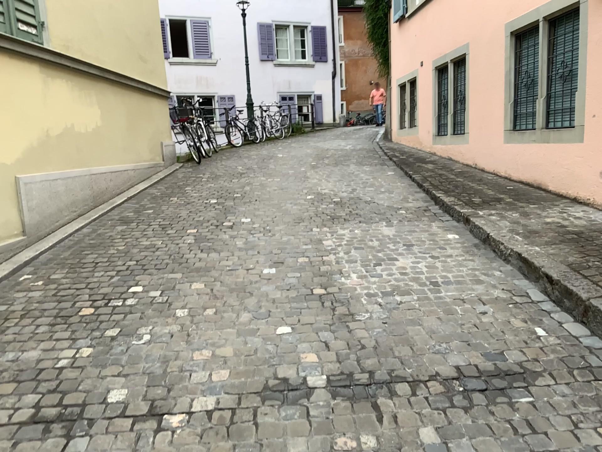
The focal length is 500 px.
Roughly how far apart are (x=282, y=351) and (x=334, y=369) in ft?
1.05

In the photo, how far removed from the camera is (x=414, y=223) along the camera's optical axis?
4816 millimetres

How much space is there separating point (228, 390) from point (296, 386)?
314 millimetres

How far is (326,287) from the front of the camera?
3387 mm

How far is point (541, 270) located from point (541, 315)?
0.48m

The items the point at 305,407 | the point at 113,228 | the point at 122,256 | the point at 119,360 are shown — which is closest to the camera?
the point at 305,407

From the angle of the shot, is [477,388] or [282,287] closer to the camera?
[477,388]

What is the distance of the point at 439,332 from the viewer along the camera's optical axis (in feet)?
8.98

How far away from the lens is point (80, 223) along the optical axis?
4.88m

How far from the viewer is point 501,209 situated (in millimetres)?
4816

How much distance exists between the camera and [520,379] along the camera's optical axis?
2299 millimetres

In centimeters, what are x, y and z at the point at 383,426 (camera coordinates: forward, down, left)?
(203, 81, -35)

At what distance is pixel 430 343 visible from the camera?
262 centimetres

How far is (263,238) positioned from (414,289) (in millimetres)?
1633

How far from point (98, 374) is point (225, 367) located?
2.03 ft

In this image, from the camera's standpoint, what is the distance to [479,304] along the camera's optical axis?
10.0 feet

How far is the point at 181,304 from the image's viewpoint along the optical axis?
10.6 ft

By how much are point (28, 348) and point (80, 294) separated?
2.35 ft

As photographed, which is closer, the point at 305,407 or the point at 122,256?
the point at 305,407

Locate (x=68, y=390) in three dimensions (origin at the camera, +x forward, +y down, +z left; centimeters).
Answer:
(233, 76, 106)

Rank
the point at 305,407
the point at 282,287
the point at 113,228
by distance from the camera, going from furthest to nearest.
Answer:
the point at 113,228, the point at 282,287, the point at 305,407

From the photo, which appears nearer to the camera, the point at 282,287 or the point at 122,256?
the point at 282,287

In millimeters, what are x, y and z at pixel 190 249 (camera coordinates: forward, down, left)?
(4238, 197, 893)
